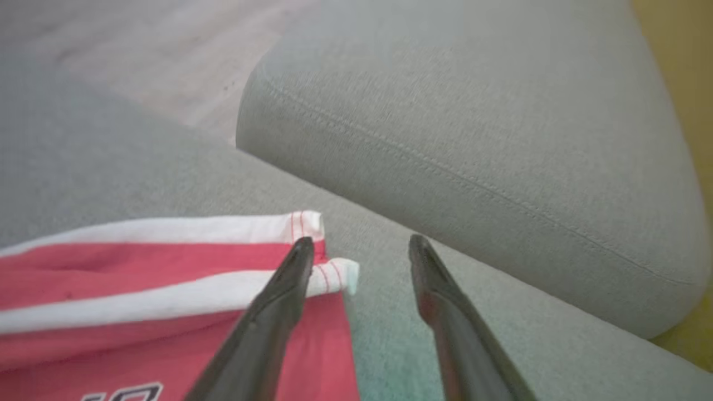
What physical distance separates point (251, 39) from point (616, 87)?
1.07 meters

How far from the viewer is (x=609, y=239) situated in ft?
0.82

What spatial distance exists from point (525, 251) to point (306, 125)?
0.26 m

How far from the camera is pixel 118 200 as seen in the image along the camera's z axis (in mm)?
154

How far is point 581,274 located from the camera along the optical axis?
261mm

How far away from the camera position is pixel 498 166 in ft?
0.88

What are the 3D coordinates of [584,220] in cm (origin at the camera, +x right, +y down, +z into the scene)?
(21.3, -0.3, 25.4)

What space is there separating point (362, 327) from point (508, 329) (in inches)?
3.60

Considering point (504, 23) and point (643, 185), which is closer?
point (643, 185)

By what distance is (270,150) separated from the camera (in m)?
0.31

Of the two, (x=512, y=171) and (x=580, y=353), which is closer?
(x=580, y=353)

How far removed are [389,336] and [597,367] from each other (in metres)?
0.13

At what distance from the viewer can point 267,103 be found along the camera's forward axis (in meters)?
0.30

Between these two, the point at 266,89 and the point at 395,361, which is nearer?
the point at 395,361

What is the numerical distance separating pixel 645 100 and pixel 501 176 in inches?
13.74

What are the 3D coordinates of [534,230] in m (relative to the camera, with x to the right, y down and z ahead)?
(0.169, 0.007, 0.260)

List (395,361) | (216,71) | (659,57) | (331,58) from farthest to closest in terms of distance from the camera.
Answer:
(216,71) → (659,57) → (331,58) → (395,361)

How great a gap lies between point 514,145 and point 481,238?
100 mm

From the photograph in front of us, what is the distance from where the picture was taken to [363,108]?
28.6 cm

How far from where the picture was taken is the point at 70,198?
15.3 centimetres

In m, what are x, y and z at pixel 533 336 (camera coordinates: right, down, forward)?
(0.108, 0.069, 0.165)

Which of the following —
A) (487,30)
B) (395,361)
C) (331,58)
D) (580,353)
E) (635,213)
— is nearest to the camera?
(395,361)

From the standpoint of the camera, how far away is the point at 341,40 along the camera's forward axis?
341mm
